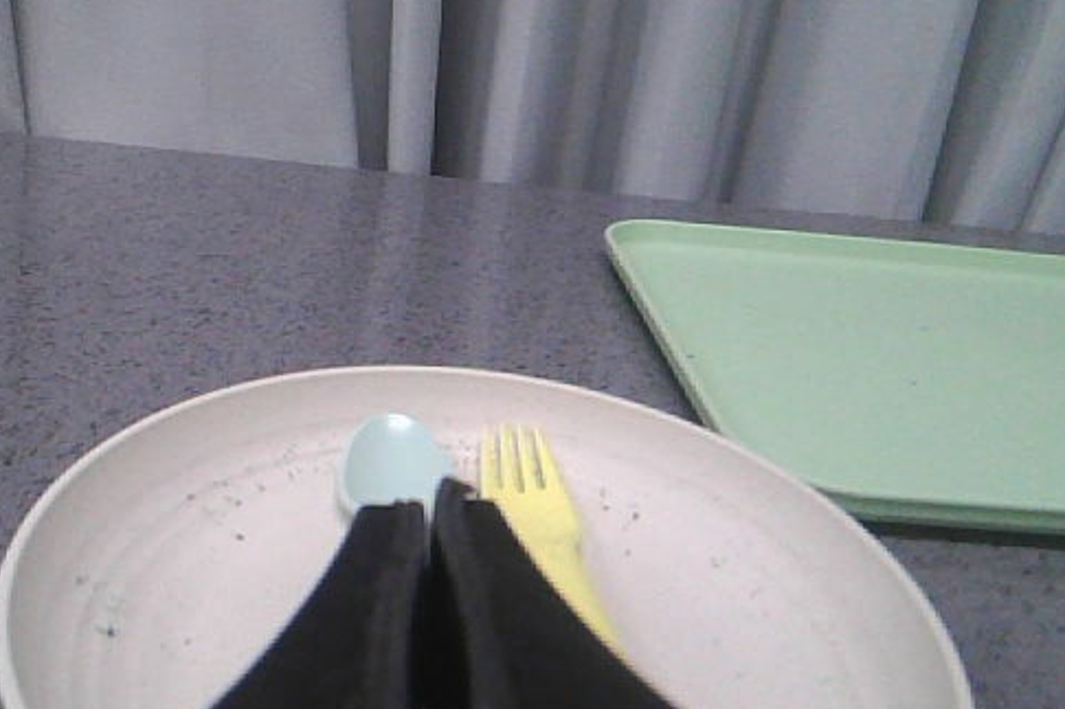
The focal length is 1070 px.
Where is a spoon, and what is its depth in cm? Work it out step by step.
Location: (391, 464)
Edge pixels: (343, 462), (451, 465)
Size in the image = sqrt((451 - 343)**2 + (465 - 462)**2) = 108 px
True size ~ 3.1 cm
Depth = focal length * true size / size in the image = 1070 * 3.1 / 108 = 30.7 cm
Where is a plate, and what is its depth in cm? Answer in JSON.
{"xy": [183, 541], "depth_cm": 26.8}
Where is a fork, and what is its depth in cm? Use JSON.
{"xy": [519, 475], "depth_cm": 30.7}
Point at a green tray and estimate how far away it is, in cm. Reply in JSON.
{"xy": [938, 383], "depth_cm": 41.8}
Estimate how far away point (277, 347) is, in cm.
39.6
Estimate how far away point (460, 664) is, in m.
0.091
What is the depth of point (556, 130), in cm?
66.5
